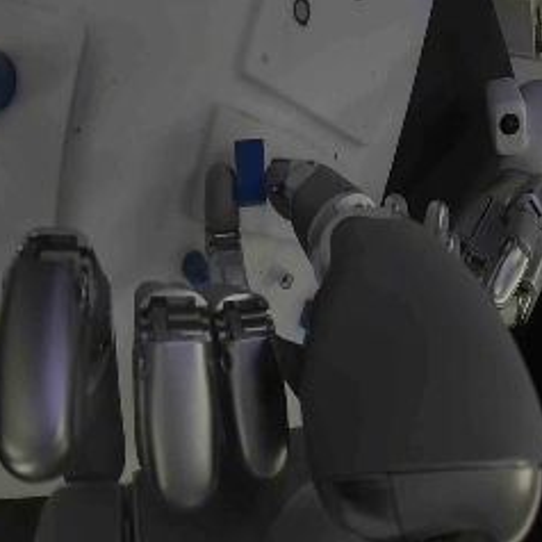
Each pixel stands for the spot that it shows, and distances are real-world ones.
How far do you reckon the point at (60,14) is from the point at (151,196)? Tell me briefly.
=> 81mm
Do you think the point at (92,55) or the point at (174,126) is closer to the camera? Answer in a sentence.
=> The point at (92,55) is nearer the lens.
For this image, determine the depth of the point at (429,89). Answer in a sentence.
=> It's 247mm away.
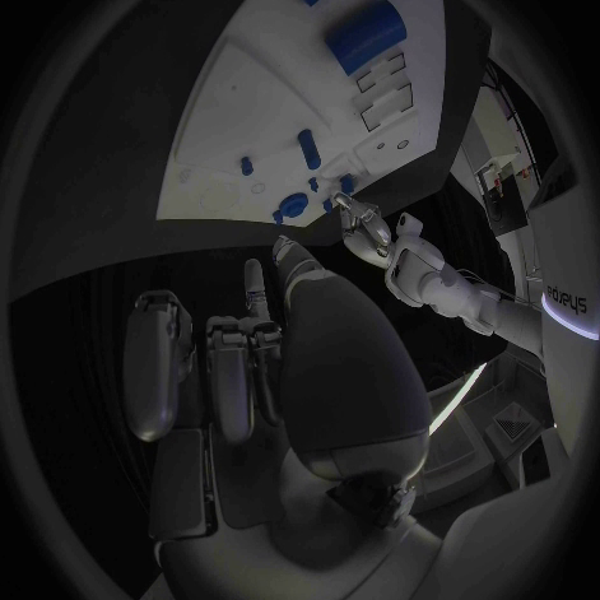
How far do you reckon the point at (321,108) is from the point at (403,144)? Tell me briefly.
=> 181mm
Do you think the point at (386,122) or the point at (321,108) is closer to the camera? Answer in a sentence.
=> The point at (321,108) is nearer the lens.
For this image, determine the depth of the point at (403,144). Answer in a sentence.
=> It's 224mm away.
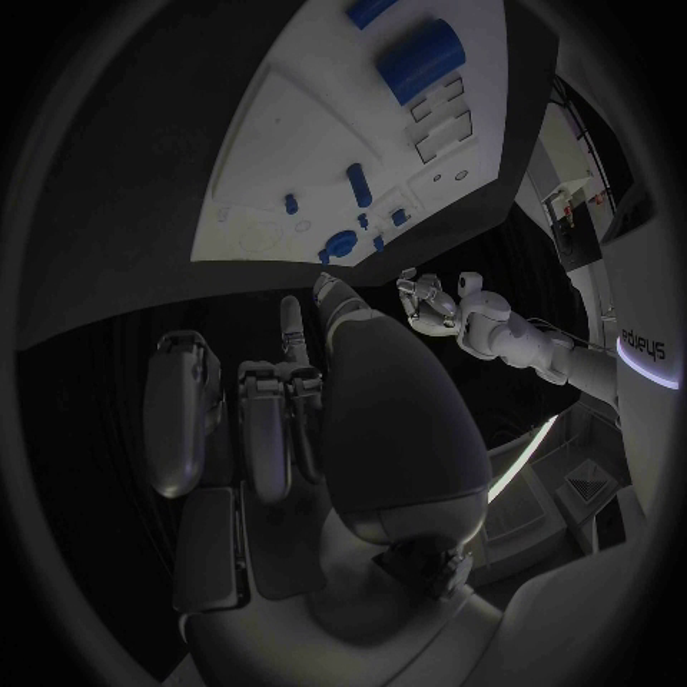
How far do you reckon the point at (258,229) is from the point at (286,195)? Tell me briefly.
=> 72mm
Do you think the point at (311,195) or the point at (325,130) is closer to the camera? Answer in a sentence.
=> The point at (325,130) is nearer the lens.
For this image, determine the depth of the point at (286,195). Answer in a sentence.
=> It's 177mm away.
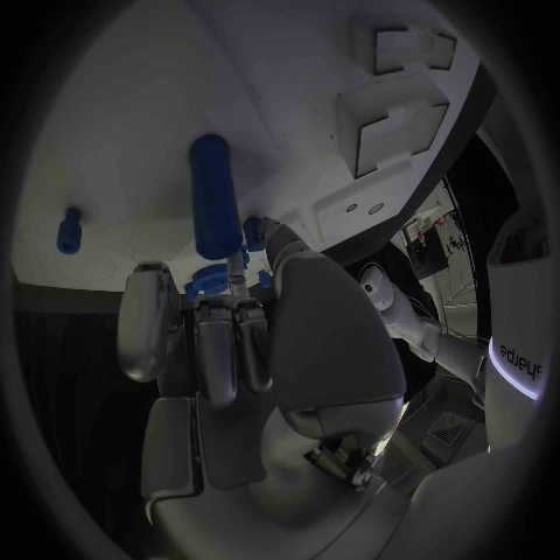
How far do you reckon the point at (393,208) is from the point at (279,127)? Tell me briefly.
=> 232mm
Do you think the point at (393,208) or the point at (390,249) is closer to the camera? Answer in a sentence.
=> The point at (393,208) is nearer the lens.
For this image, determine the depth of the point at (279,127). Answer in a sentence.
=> It's 69mm away.
